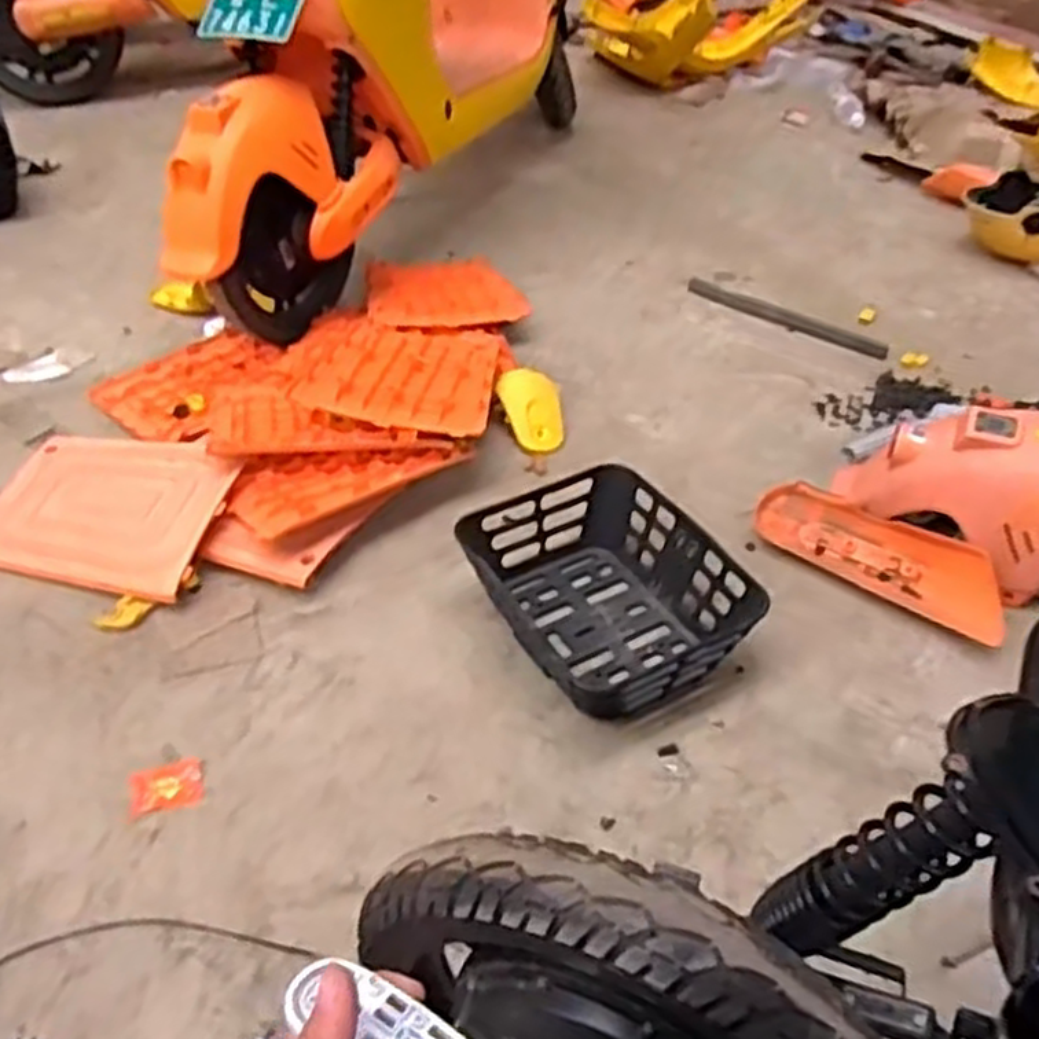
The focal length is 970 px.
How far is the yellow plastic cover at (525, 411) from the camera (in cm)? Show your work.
Edge pixels: (517, 367), (552, 453)
Real size ≈ 14.4 cm
Apparent size = √((552 - 517)² + (453 - 367)²) = 93 px
Depth = focal length × real size / apparent size = 970 × 14.4 / 93 = 150.2 cm
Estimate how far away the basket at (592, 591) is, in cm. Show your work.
Edge pixels: (500, 502), (691, 691)
Real size ≈ 33.1 cm
Apparent size = √((691 - 500)² + (691 - 502)²) = 269 px
Depth = focal length × real size / apparent size = 970 × 33.1 / 269 = 119.4 cm
